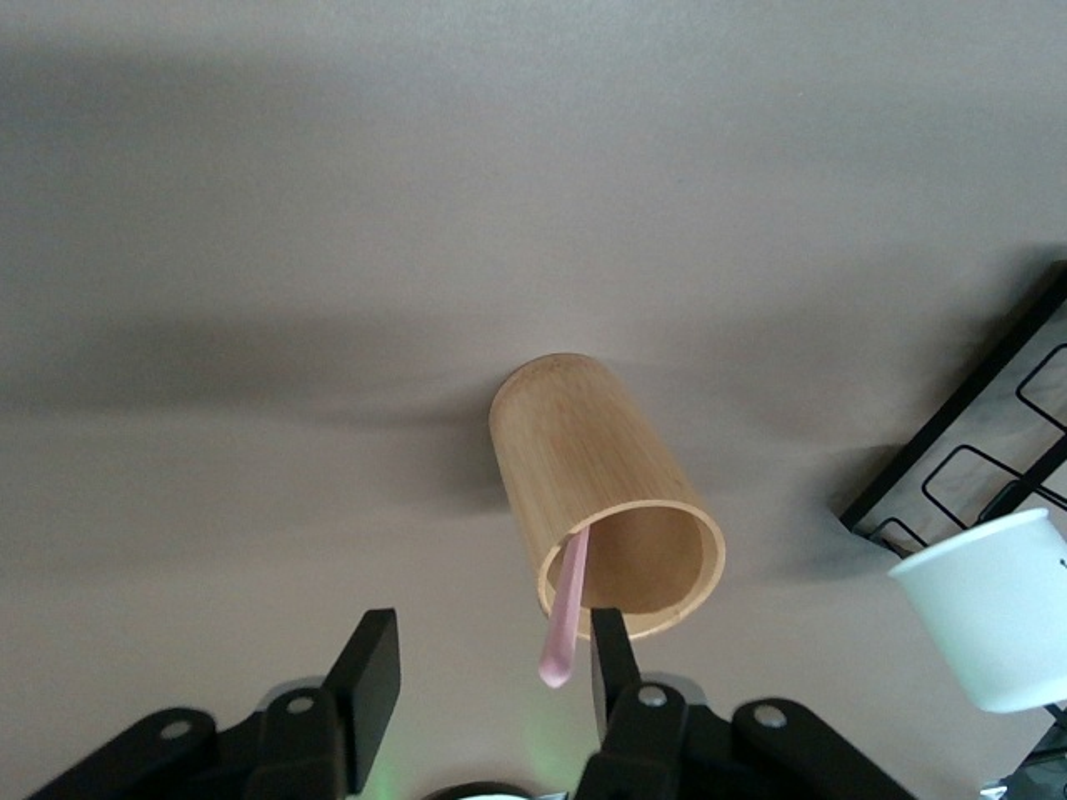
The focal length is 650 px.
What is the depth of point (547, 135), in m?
0.287
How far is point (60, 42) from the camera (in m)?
0.234
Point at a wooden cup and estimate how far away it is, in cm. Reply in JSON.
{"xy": [584, 459], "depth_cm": 26.6}
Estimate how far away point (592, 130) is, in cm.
29.0
